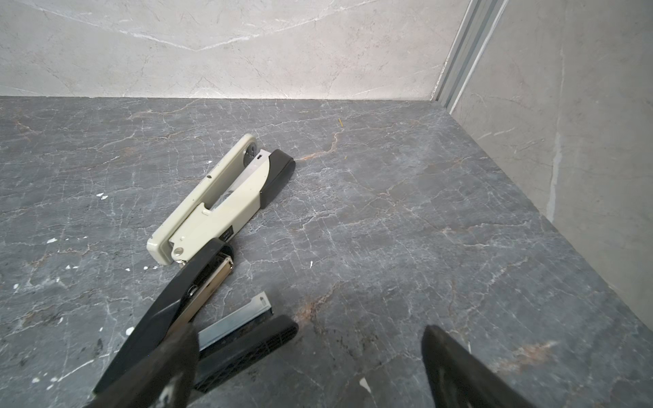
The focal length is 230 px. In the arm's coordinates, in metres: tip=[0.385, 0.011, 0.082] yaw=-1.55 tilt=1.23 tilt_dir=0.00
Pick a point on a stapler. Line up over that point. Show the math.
Stapler: pixel (248, 177)
Where the gripper would land: (303, 372)
Gap right in the image: about -0.058 m
Gap up in the image: about 0.143 m
Image right, in the arm's axes = (cos(yaw), sin(yaw)) = (cos(-1.55), sin(-1.55)) = (0.021, -1.000)
Image up, in the arm's axes = (-sin(yaw), cos(yaw)) = (1.000, 0.021)
Move = gap right * image right + gap up * image up = -0.058 * (0.021, -1.000) + 0.143 * (1.000, 0.021) = (0.142, 0.061) m
Goal = tip + move = (0.385, 0.011) + (0.142, 0.061) = (0.527, 0.072) m
Distance to move = sqrt(0.142^2 + 0.061^2) = 0.155 m
Lined up to begin with (within 0.02 m)? 0.155 >= 0.02, so no
